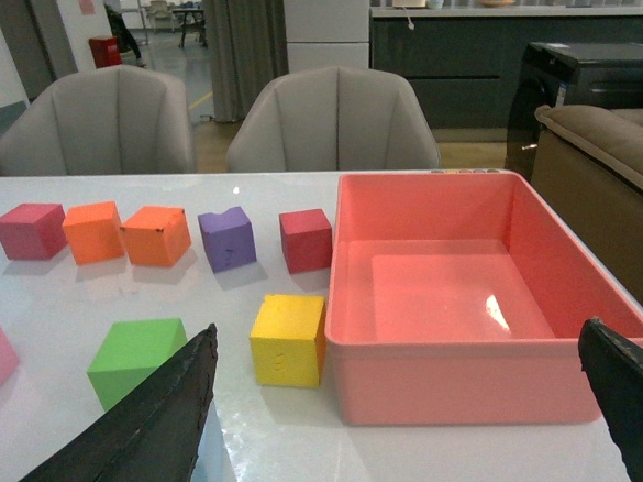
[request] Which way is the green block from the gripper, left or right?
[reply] left
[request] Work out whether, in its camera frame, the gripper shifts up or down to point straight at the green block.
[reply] down
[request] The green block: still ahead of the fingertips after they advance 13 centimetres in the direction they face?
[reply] yes
